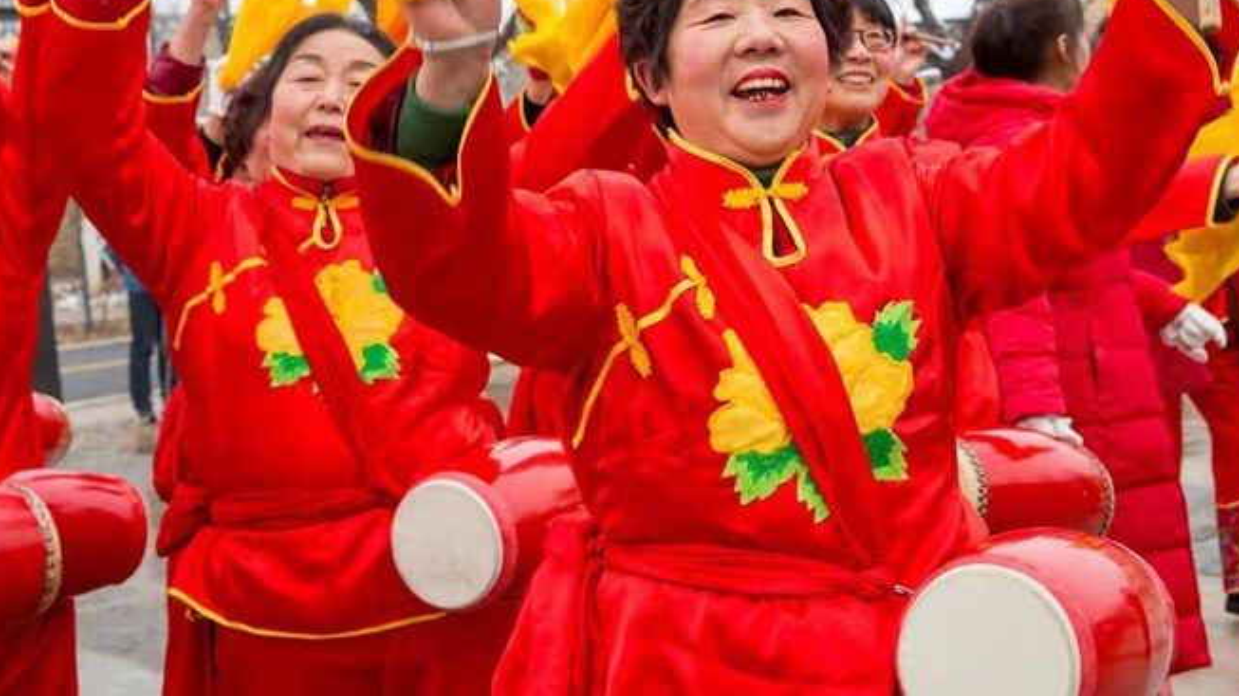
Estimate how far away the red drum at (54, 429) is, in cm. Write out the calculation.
Edges: (40, 391), (52, 466)
Actual span ≈ 16.6 cm
Span in the image = √((52 − 40)² + (466 − 391)²) = 76 px
Focal length ≈ 2000 px
Distance = focal length × actual span ÷ span in the image = 2000 × 16.6 ÷ 76 = 436.8 cm
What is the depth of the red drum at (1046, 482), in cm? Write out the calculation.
Edges: (961, 482), (1112, 482)
Actual span ≈ 26.4 cm
Span in the image = 1112 − 961 = 151 px
Distance = focal length × actual span ÷ span in the image = 2000 × 26.4 ÷ 151 = 349.7 cm
